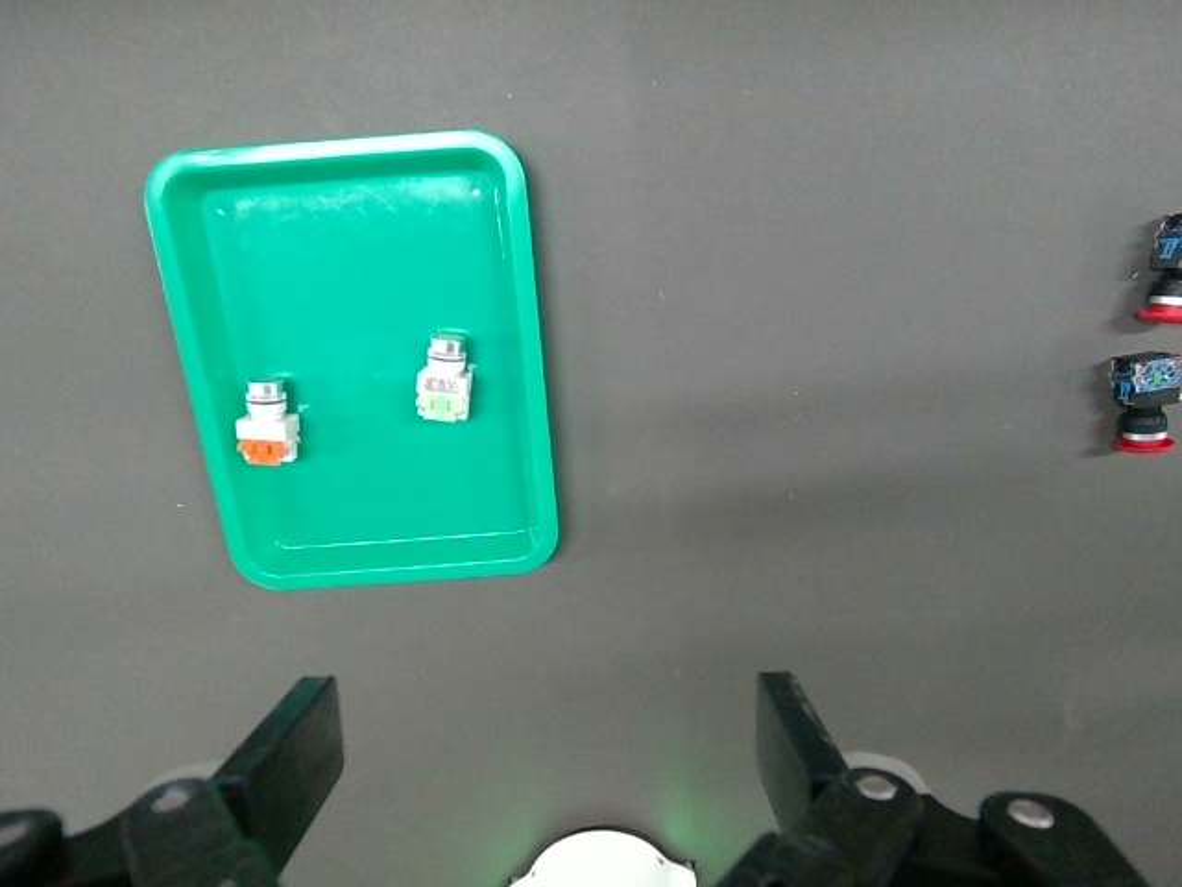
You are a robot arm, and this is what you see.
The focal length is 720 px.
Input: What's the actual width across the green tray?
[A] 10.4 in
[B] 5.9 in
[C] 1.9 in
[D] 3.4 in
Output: [A]
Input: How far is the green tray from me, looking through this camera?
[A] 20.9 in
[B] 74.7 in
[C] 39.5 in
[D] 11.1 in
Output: [A]
